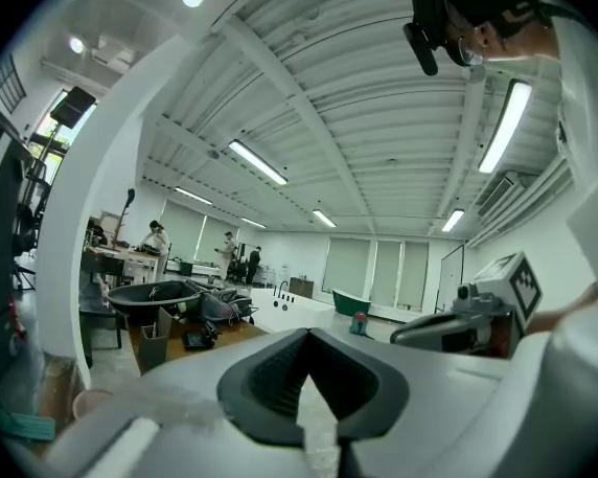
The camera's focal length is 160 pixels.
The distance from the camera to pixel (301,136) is 2.03 metres.
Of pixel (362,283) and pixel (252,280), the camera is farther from pixel (252,280).
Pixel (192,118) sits 1.83 metres from the camera.
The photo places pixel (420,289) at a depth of 3.63 metres.
